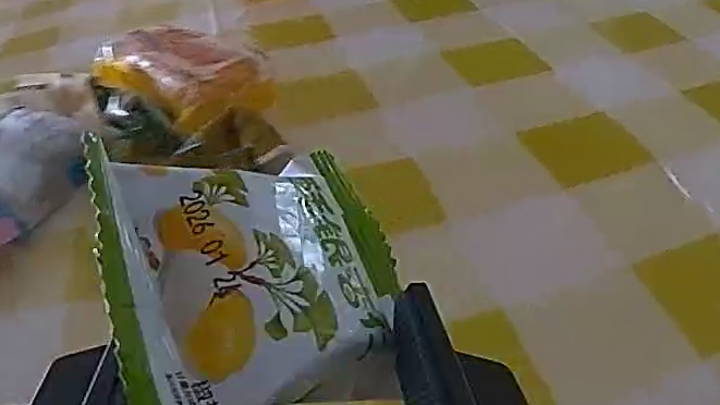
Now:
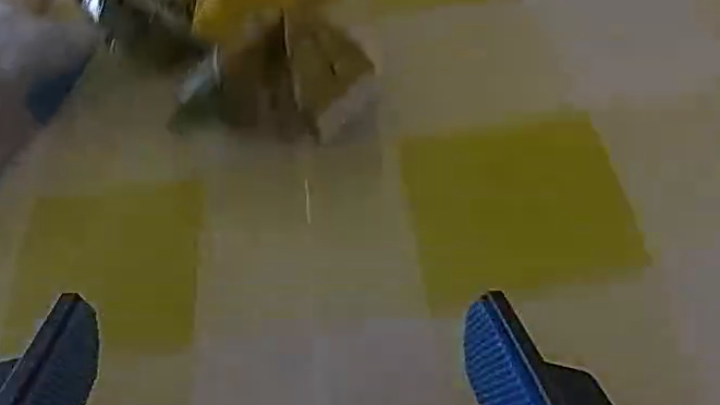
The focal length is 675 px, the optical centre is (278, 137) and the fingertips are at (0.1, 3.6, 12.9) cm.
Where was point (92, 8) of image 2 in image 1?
[113, 114]
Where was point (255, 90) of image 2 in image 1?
[220, 150]
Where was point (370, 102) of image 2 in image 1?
[287, 163]
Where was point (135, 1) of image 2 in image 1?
[145, 108]
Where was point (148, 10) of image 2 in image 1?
[153, 114]
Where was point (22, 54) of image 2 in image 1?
[69, 140]
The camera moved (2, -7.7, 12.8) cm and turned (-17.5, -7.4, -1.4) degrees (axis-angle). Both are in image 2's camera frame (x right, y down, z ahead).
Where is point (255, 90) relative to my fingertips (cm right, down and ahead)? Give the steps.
Match in image 1: (220, 150)
Lens distortion: small
With the camera's turn undone = (220, 150) rotated by (17.5, 7.4, 1.4) degrees = (310, -62)
Disparity in y = -62 - 90 = -152 px
Pixels from centre = -62 - 137 = -199 px
Depth = (focal length × move down - pixels from centre × move ahead) / disparity = (675 × (-7.7) - (-199) × 12.8) / (-152) = (-5197.5 - (-2547.2)) / (-152) = -2650.3 / (-152) = 17.4 cm
Right of the camera = (x - centre x) × depth / focal length = (255 - 278) × 17.4 / 675 = -0.6 cm
Down from the camera = (y - centre y) × depth / focal length = (90 - 137) × 17.4 / 675 = -1.2 cm
Offset = (right, down, depth) - fingertips = (-0.6, -1.2, 17.4) - (0.1, 3.6, 12.9) = (-0.7, -4.8, 4.5) cm
Between the fingers? no
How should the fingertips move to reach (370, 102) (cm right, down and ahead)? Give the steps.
Match in image 1: (287, 163)
Lens distortion: small
With the camera's turn undone = (287, 163) rotated by (17.5, 7.4, 1.4) degrees = (379, -47)
Disparity in y = -47 - 102 = -149 px
Pixels from centre = -47 - 137 = -184 px
Depth = (focal length × move down - pixels from centre × move ahead) / disparity = (675 × (-7.7) - (-184) × 12.8) / (-149) = (-5197.5 - (-2355.2)) / (-149) = -2842.3 / (-149) = 19.1 cm
Right of the camera = (x - centre x) × depth / focal length = (370 - 278) × 19.1 / 675 = 2.6 cm
Down from the camera = (y - centre y) × depth / focal length = (102 - 137) × 19.1 / 675 = -1.0 cm
Offset = (right, down, depth) - fingertips = (2.6, -1.0, 19.1) - (0.1, 3.6, 12.9) = (2.5, -4.6, 6.2) cm
Between the fingers? no
